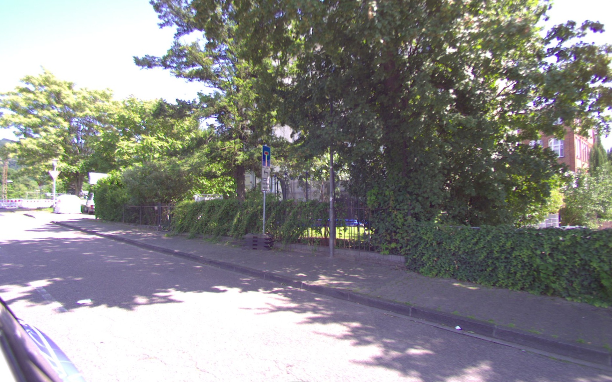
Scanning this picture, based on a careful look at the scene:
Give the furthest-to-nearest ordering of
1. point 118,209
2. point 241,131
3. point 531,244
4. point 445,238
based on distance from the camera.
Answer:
point 118,209 → point 241,131 → point 445,238 → point 531,244

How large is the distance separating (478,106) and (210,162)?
9.71m

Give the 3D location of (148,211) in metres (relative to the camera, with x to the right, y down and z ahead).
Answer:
(-7.56, 1.02, 15.76)

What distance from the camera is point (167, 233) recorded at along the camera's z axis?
1349 cm

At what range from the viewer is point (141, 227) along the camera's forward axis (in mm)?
15366

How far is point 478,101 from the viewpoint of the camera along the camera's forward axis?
5966 millimetres

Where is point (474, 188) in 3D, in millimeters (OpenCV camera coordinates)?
(3828, -31, 7012)

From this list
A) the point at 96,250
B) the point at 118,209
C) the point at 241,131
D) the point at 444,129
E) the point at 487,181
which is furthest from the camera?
the point at 118,209

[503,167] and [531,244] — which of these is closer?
[531,244]

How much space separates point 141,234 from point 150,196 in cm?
310

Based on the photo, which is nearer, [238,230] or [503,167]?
[503,167]

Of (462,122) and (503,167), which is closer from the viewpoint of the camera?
(462,122)

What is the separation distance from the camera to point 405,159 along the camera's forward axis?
6996mm

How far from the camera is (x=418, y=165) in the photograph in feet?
21.7

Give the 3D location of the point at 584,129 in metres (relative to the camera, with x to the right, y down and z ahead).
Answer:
(7.03, -1.46, 7.89)

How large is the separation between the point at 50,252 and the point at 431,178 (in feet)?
32.7

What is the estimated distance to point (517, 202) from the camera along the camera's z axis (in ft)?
27.4

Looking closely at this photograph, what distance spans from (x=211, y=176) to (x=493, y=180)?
12.6 meters

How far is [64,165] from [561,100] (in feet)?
125

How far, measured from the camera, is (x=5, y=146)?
31334 millimetres

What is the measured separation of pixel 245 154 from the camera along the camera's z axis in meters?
12.8

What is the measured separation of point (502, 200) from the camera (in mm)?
8037

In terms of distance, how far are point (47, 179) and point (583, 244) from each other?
40.3 metres
